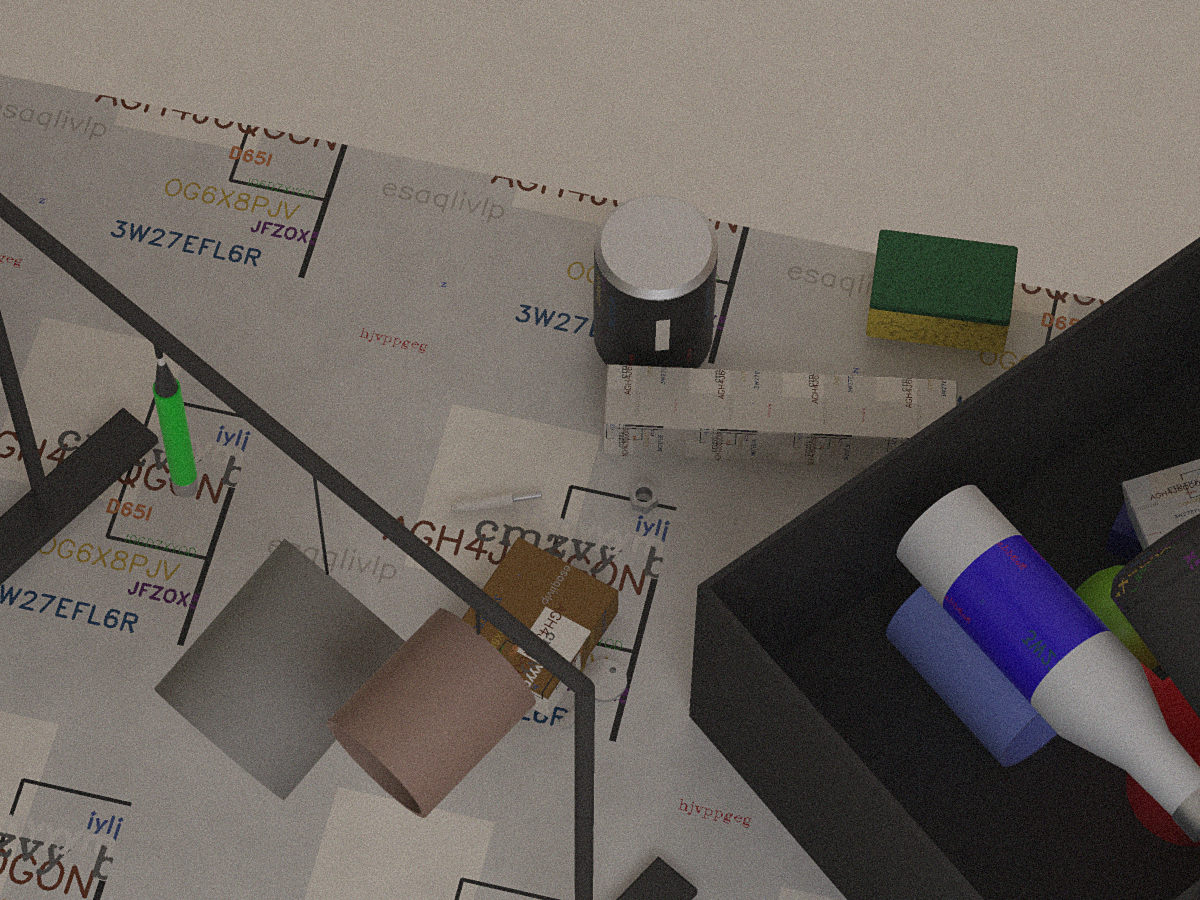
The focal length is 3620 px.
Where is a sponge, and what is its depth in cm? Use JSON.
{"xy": [942, 291], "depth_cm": 222.3}
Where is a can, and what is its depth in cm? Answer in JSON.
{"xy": [654, 284], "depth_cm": 214.3}
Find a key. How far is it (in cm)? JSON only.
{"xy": [603, 683], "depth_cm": 213.4}
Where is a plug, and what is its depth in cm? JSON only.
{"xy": [492, 501], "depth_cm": 218.8}
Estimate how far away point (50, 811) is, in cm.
209.6
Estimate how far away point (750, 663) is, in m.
1.978
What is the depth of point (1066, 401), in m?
2.136
